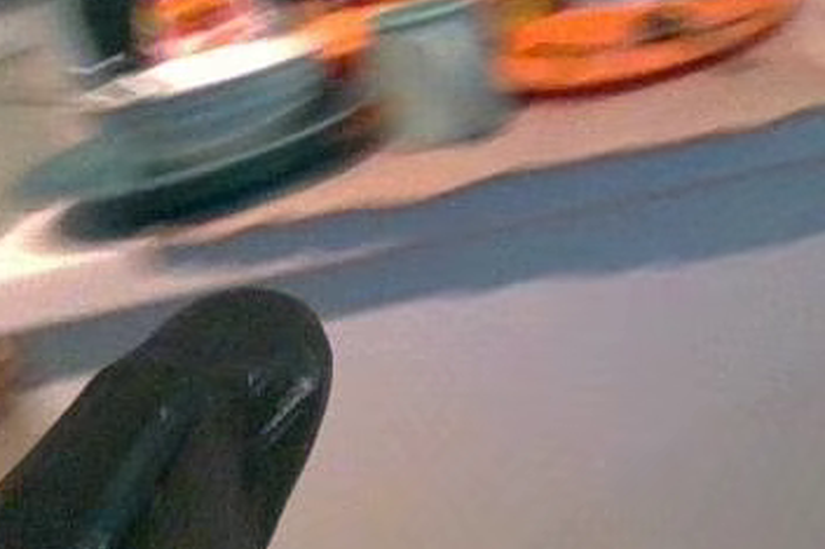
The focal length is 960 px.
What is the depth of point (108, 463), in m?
0.07
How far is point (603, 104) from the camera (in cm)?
57.7
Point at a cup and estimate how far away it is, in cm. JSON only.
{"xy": [432, 57], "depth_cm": 54.7}
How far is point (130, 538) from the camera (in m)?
0.06
